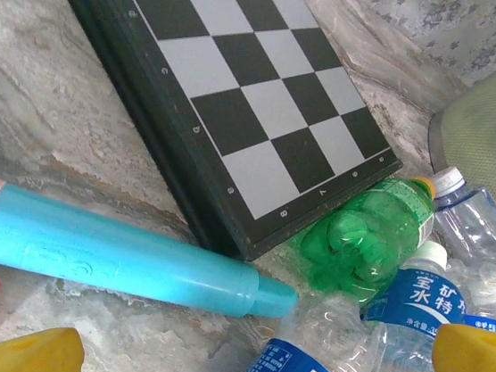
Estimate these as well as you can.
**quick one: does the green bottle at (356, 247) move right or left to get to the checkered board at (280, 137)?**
left

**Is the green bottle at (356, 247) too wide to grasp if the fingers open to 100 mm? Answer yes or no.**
no

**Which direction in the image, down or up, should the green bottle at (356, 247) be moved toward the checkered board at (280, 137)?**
up

